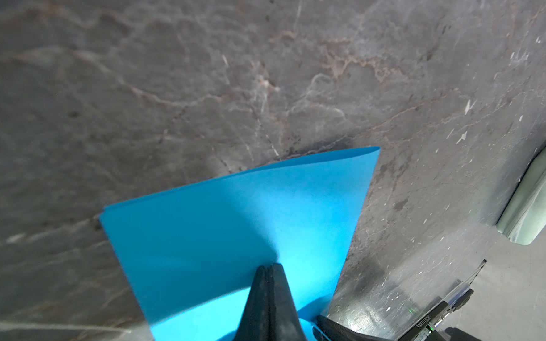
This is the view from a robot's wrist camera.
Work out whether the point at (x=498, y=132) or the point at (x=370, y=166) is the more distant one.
the point at (x=498, y=132)
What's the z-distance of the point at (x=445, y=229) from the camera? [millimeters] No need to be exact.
226 mm
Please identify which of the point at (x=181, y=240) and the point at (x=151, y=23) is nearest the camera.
the point at (x=151, y=23)
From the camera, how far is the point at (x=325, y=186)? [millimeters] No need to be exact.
88 mm
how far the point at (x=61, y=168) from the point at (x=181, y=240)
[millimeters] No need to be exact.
36 mm
